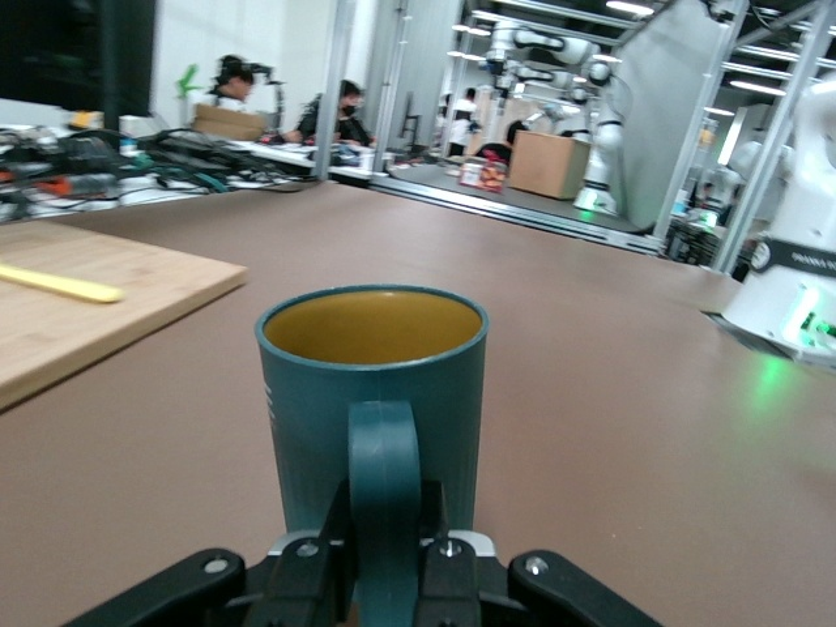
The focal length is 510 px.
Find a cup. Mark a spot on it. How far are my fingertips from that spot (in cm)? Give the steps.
Where the fingertips would meet: pixel (390, 510), depth ≈ 16.4 cm
Cup: pixel (372, 366), depth ≈ 14.9 cm
Ahead = object depth - fingertip depth = 14.9 - 16.4 = -1.5 cm
Right of the fingertips ≈ -0.4 cm
Down from the fingertips ≈ -4.8 cm
Distance = √(ahead² + right² + down²) = √((-1.5)² + (-0.4)² + (-4.8)²) = 5.0 cm
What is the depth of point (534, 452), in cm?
33.9
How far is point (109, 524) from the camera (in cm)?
21.7
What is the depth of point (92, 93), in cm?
95.7
